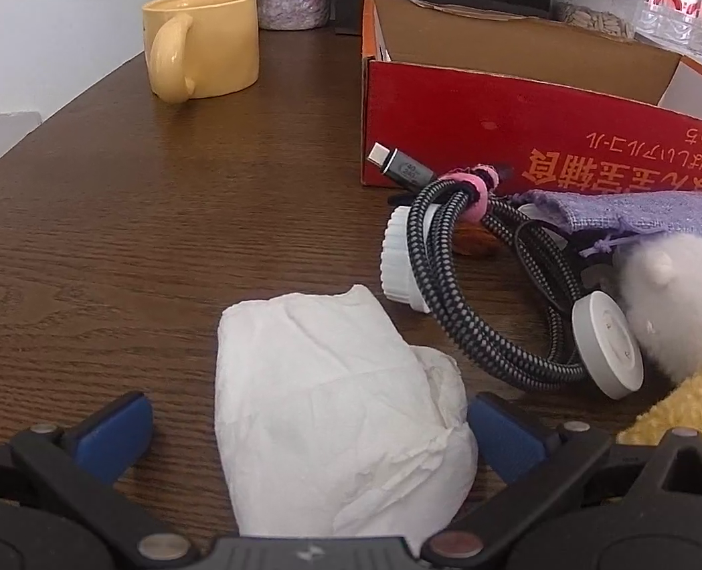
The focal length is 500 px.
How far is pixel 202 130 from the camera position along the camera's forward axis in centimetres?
32.1

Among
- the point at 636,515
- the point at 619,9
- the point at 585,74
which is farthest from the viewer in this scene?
the point at 619,9

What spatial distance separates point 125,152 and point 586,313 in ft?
0.931

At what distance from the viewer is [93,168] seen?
28.1 cm

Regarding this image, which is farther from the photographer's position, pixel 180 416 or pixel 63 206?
pixel 63 206

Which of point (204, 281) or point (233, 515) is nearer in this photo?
point (233, 515)

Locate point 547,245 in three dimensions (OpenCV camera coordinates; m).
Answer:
(0.079, -0.016, 0.189)

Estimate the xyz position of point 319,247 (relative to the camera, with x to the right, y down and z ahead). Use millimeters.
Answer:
(-14, -17, 228)

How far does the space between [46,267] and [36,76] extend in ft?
2.459

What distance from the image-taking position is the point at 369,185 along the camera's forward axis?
0.270m

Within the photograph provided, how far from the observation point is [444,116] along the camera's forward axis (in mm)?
235

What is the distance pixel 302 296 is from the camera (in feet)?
0.604

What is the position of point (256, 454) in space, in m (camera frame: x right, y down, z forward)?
(-0.027, 0.049, 0.136)

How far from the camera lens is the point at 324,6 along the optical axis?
1.825 ft

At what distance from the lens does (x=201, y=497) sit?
13.5 centimetres

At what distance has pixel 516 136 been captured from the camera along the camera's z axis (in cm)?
23.9

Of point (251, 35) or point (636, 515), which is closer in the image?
point (636, 515)

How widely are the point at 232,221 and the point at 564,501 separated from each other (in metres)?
0.203

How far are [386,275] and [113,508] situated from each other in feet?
0.435

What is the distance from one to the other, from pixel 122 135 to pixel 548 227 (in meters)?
0.284

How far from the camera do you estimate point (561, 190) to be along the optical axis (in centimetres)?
25.9

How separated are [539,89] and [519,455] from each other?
0.181m

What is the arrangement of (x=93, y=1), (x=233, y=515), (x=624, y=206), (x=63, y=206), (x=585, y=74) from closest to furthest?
(x=233, y=515)
(x=624, y=206)
(x=63, y=206)
(x=585, y=74)
(x=93, y=1)
